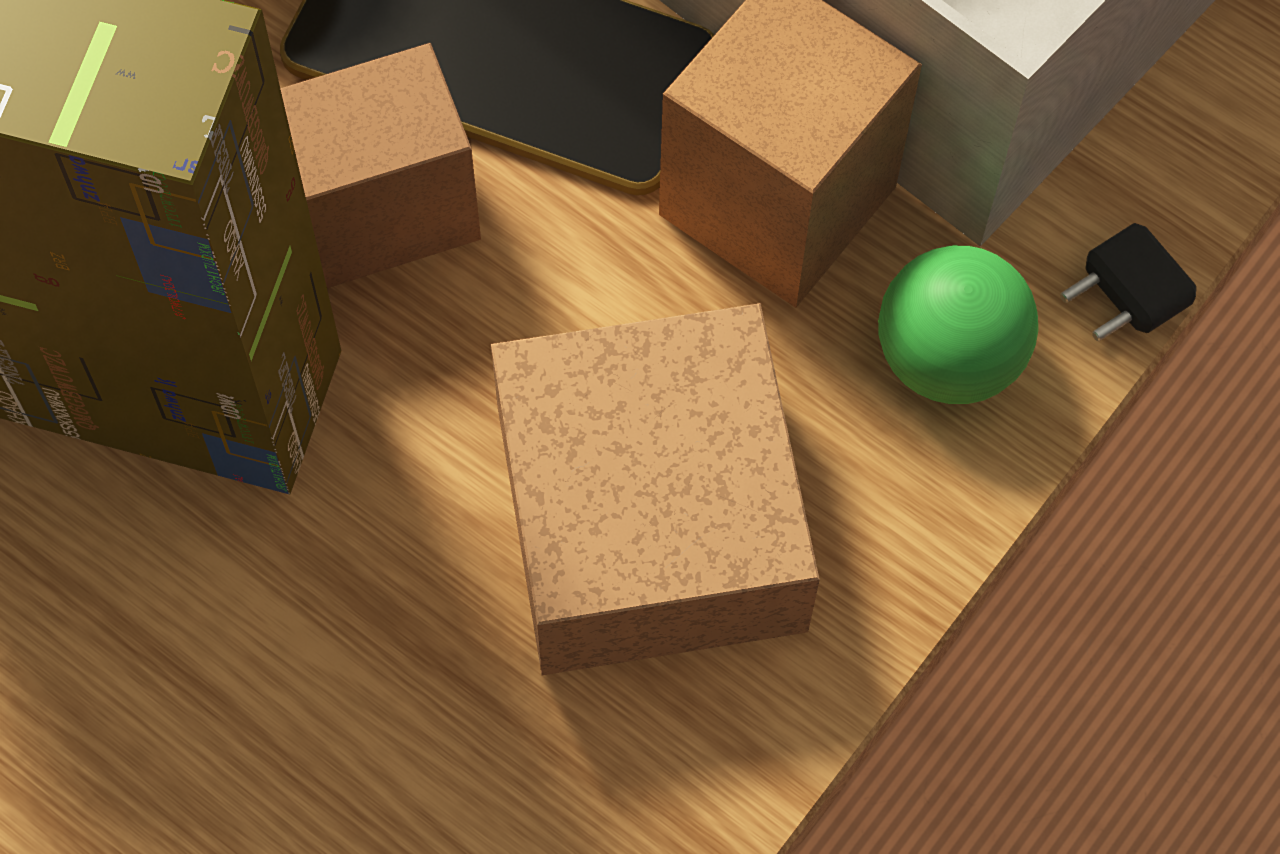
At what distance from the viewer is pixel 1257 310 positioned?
6.314 ft

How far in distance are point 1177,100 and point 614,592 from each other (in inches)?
12.37

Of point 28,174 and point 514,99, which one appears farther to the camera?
point 514,99

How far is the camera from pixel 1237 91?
0.975 metres

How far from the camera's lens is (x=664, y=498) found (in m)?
0.846

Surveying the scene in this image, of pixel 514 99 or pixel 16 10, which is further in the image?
pixel 514 99

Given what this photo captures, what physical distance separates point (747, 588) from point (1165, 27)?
28.6 centimetres

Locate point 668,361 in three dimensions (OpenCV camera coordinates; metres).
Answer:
(0.010, -0.022, 0.866)

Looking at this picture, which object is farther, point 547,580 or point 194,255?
point 547,580

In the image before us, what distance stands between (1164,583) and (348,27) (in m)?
1.029

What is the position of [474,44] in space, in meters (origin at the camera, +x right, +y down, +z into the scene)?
(-0.064, -0.147, 0.971)

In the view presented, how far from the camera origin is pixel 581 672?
0.879 metres

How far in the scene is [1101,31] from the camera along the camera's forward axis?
875 mm

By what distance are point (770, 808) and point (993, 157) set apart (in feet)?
0.790

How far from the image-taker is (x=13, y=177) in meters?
0.722

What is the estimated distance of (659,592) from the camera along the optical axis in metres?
0.833

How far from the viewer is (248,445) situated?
870 mm
